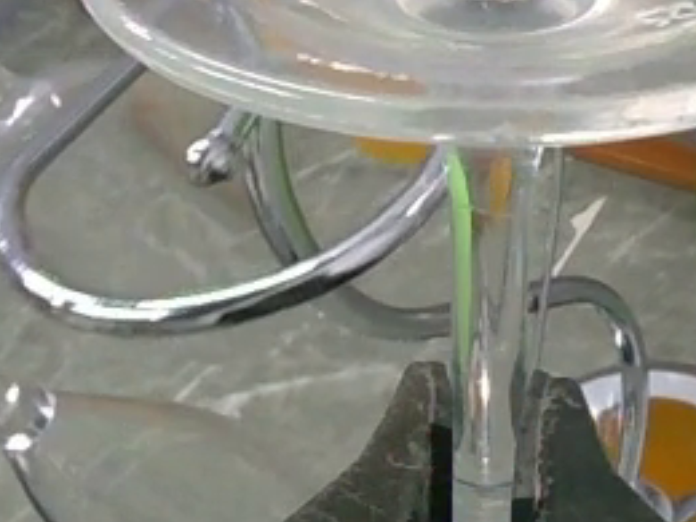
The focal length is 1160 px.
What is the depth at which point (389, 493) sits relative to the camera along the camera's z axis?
0.329ft

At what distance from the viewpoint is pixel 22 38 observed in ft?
2.817

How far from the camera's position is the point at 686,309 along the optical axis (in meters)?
0.492

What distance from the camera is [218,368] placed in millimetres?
580

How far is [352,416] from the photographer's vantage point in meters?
0.523

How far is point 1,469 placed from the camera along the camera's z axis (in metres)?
0.613

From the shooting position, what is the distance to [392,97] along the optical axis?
0.099 m
